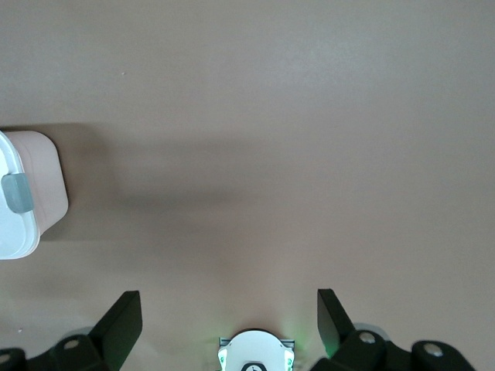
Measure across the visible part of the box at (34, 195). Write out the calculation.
Actual size ≈ 22.3 cm
Opposite edges: (34, 131), (34, 250)
Size in the image = 250 - 131 = 119 px
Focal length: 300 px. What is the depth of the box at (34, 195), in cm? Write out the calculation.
Depth = focal length × actual size / size in the image = 300 × 22.3 / 119 = 56.2 cm
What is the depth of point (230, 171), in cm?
61.2
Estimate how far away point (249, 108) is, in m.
0.573
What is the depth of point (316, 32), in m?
0.528
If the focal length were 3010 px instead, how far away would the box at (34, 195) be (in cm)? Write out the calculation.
Depth = focal length × actual size / size in the image = 3010 × 22.3 / 119 = 564.1 cm
